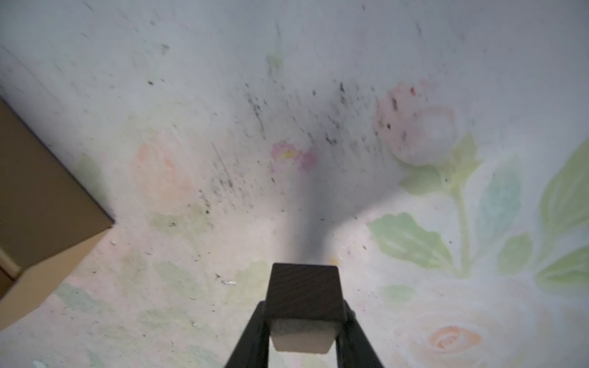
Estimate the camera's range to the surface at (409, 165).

about 4 inches

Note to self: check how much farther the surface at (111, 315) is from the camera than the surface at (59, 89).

about 2 inches

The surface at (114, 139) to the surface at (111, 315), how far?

about 6 inches

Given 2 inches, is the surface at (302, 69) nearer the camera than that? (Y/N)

N

